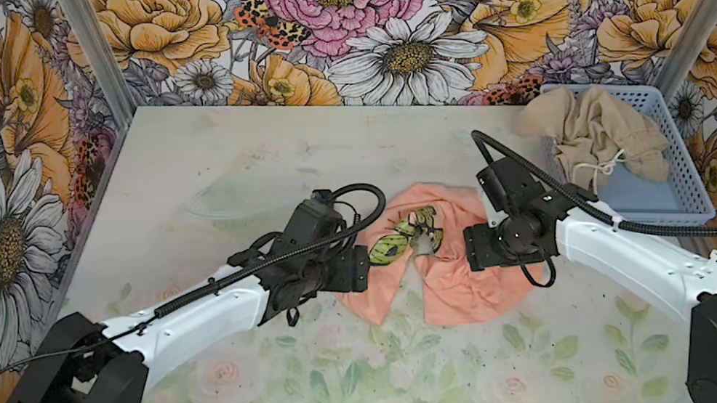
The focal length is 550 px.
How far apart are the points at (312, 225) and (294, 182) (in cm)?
43.4
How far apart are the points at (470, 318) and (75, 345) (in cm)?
63.4
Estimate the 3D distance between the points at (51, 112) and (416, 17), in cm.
69.5
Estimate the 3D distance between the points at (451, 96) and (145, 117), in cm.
69.0
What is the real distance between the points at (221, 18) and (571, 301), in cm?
83.8
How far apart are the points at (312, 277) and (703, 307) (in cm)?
43.8
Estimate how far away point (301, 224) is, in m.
0.690
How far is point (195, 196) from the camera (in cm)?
108.5
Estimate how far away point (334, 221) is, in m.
0.705
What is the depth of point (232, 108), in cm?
127.6
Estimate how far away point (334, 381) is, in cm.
86.5
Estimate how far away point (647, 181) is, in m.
1.108
